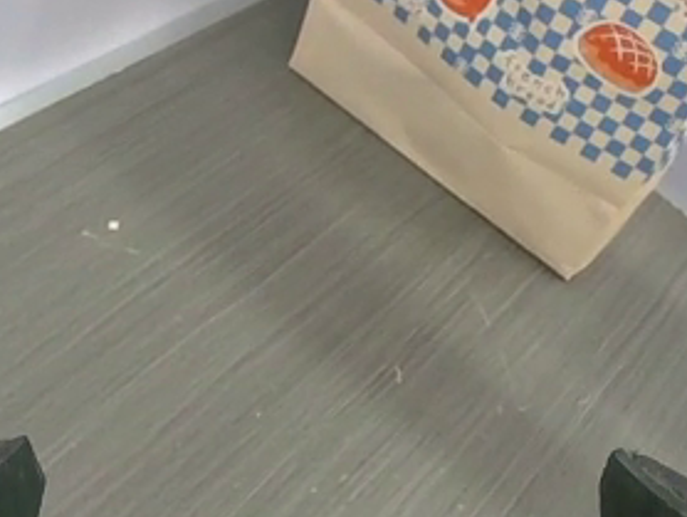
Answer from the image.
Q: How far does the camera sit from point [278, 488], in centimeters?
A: 55.5 centimeters
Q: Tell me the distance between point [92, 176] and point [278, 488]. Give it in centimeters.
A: 25.3 centimeters
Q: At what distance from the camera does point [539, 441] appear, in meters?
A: 0.633 meters
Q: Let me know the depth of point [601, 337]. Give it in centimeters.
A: 70.9 centimeters
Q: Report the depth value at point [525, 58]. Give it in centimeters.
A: 64.6 centimeters
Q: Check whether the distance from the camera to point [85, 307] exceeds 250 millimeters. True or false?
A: true
